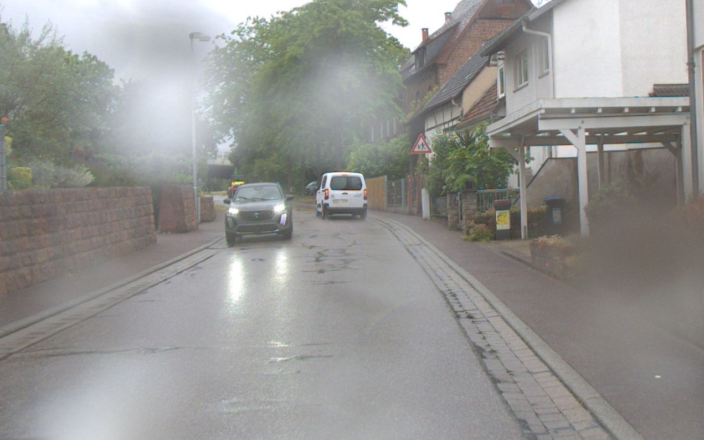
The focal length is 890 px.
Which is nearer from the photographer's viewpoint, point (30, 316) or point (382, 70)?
point (30, 316)

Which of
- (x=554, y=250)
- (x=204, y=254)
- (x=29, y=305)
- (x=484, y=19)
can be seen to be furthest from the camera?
(x=484, y=19)

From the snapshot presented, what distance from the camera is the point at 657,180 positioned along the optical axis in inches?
868

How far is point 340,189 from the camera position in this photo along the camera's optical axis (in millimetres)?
34883

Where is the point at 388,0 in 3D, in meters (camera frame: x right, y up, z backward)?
(2.46, 14.35, -60.70)

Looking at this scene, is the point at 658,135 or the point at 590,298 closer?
the point at 590,298

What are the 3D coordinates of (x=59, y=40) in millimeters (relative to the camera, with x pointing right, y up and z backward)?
(-6135, 3619, -19183)

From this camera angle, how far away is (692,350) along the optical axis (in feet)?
24.4

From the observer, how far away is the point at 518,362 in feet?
25.1

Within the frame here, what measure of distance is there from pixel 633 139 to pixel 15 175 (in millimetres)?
13603

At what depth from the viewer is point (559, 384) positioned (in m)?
6.73

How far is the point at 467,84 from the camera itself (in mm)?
39224

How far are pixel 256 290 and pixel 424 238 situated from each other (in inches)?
429

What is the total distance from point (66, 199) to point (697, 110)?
11.0 m

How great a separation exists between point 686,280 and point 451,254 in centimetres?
1001

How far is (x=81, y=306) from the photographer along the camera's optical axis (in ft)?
40.4

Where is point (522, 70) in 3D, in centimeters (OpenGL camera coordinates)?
(594, 496, -3064)

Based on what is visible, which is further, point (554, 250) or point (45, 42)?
point (45, 42)

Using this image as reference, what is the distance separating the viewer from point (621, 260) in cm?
1175

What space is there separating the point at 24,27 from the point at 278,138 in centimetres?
5101

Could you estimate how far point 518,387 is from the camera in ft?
22.2

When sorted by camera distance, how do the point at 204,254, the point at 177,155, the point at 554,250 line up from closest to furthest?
the point at 554,250, the point at 204,254, the point at 177,155

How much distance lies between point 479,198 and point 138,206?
1022 cm
